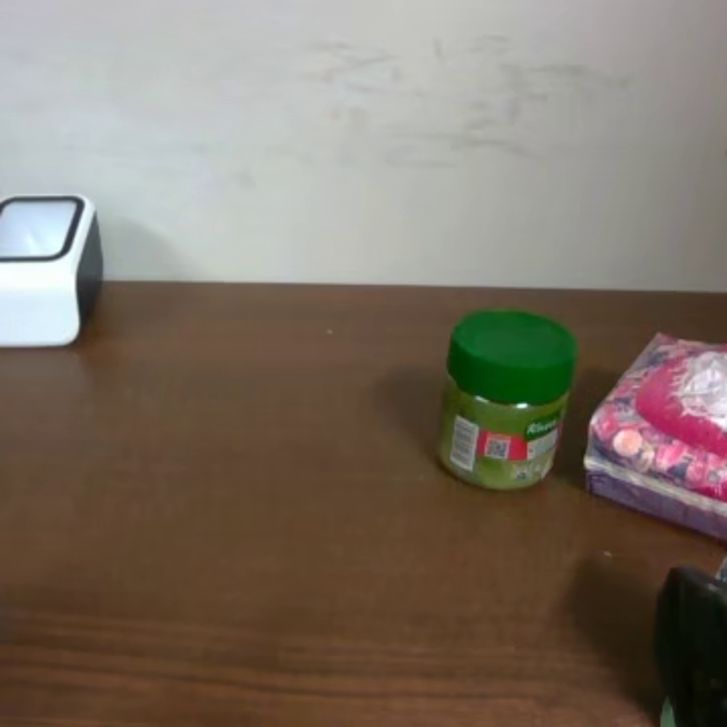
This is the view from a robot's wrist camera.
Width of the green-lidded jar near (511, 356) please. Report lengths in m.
0.061 m, roughly.
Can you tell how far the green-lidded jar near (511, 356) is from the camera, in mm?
I'd estimate 332 mm.
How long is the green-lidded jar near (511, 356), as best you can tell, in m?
That's around 0.098 m.
